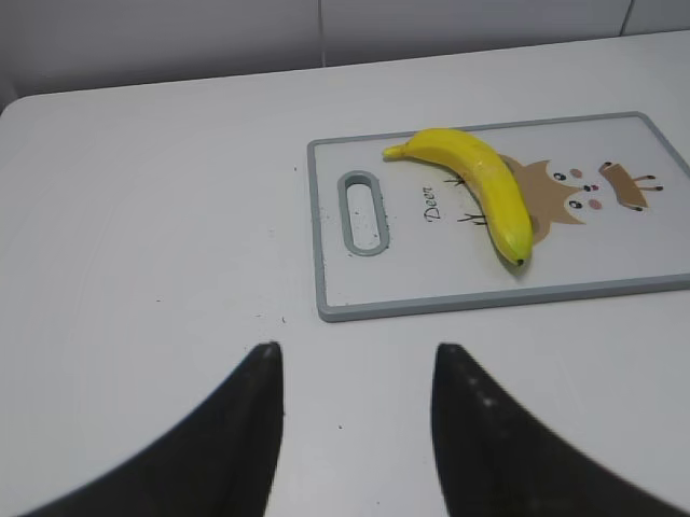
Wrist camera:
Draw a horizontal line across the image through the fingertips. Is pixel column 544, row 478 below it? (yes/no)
Yes.

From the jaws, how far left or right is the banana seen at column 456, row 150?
Just about 100 millimeters to the right.

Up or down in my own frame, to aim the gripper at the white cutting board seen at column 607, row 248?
The gripper should go down.

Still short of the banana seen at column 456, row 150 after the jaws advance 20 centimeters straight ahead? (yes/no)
yes

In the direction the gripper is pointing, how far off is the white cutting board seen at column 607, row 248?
About 320 millimeters, forward only.

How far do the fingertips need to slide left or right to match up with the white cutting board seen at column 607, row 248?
My estimate is 216 millimeters to the right.

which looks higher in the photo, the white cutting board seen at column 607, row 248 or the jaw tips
The white cutting board seen at column 607, row 248 is higher in the photo.

